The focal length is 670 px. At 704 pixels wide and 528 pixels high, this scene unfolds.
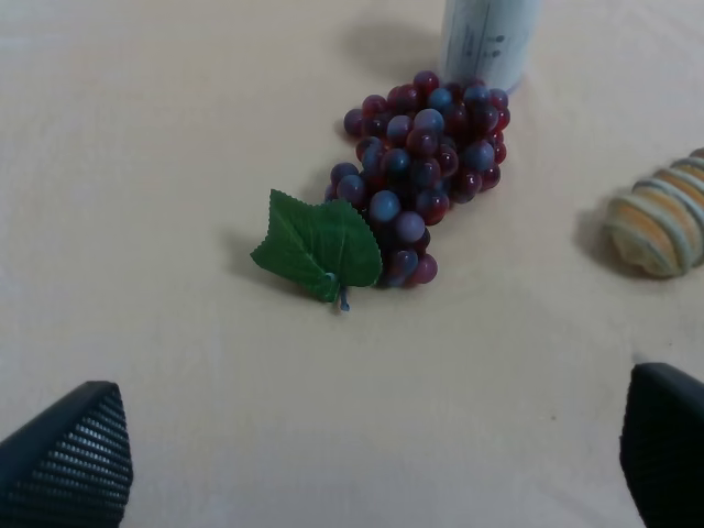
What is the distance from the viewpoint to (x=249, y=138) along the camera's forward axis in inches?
19.18

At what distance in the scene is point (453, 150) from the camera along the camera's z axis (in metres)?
0.408

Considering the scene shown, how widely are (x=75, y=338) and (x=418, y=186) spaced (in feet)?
0.722

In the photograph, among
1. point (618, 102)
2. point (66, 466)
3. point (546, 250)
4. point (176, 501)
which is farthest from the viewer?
point (618, 102)

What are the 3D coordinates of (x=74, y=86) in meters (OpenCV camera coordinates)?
(-0.213, -0.136, 0.513)

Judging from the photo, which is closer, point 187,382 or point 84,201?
point 187,382

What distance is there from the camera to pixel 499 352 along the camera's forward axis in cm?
39.7

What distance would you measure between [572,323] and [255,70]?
0.998ft

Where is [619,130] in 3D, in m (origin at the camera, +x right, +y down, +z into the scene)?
(0.193, -0.099, 0.495)

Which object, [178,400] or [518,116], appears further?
[518,116]

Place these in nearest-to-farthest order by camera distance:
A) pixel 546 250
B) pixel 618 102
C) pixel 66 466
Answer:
pixel 66 466
pixel 546 250
pixel 618 102

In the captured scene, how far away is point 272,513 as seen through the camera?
0.346 m

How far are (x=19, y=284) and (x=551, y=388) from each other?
32.6 cm

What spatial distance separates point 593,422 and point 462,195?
15.4 centimetres

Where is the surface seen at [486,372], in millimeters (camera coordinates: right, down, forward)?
(76, 62, 390)

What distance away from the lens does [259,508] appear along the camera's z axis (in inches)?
13.68

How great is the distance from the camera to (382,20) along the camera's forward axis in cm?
56.0

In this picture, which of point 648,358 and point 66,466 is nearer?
point 66,466

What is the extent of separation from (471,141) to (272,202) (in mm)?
136

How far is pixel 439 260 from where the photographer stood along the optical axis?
0.432 metres

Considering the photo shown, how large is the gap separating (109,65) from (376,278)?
292mm

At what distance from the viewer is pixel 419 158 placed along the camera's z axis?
0.387m

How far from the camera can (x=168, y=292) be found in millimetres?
416
